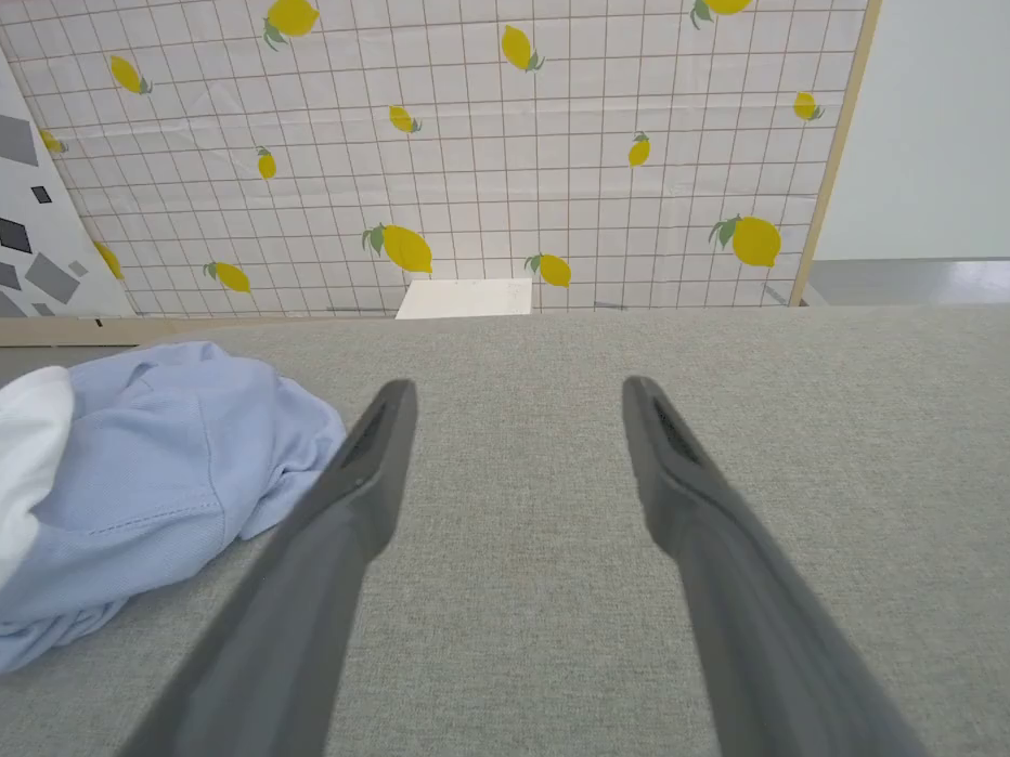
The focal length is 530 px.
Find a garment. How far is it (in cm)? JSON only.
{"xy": [195, 451], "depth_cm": 23.8}
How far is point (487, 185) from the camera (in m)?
0.85
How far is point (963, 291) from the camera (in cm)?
109.7
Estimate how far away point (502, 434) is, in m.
0.31
